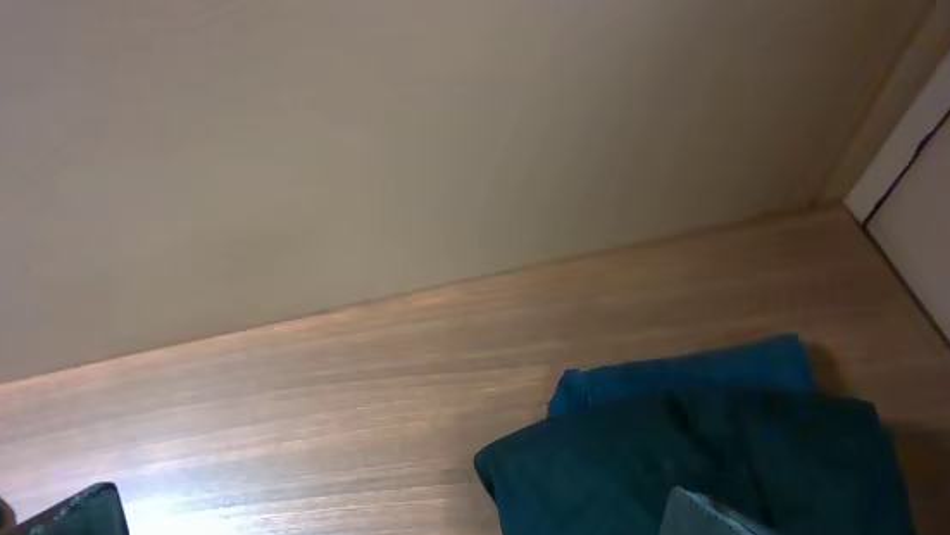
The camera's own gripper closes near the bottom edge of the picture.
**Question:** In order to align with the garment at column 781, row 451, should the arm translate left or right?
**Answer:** Looks like right.

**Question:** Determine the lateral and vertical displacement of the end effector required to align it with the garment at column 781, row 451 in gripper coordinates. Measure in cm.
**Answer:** It's 26.3 cm to the right and 18.3 cm down.

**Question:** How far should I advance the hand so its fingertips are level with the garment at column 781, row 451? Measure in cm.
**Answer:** 24.5 cm from the fingertips.

